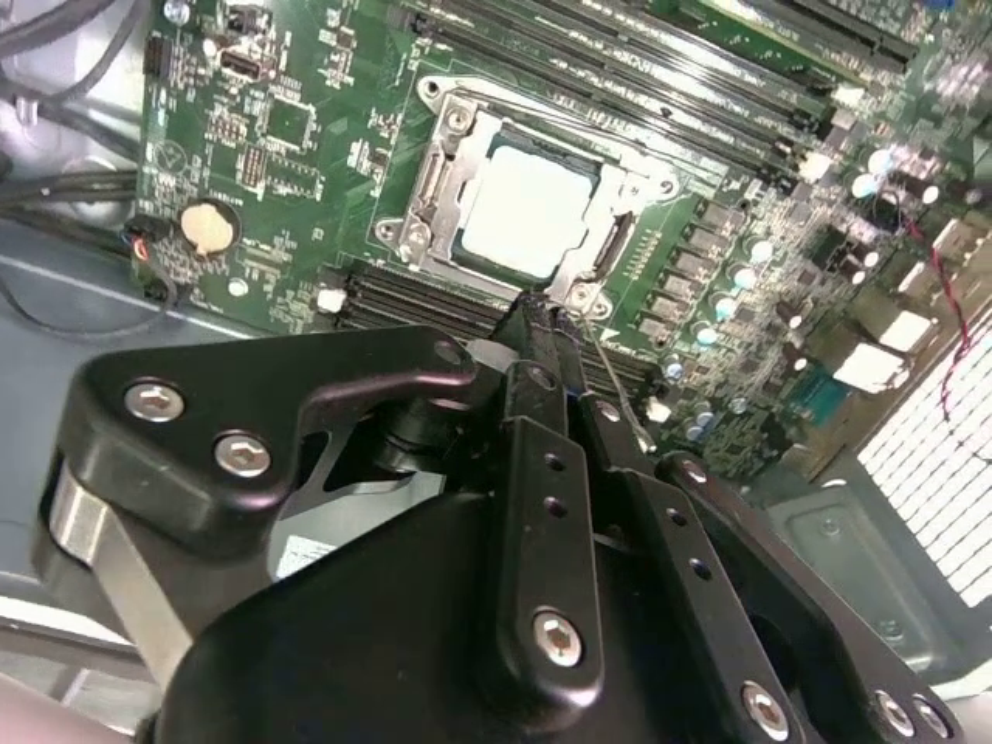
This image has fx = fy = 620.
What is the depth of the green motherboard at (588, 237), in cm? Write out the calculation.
Actual span ≈ 31.4 cm
Edges: (163, 237), (978, 237)
Span in the image = 978 − 163 = 815 px
Distance from the camera = focal length × actual span ÷ span in the image = 620 × 31.4 ÷ 815 = 23.9 cm
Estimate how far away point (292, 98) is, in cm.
21.8
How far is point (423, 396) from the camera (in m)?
0.103
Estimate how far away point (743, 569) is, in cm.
10.1
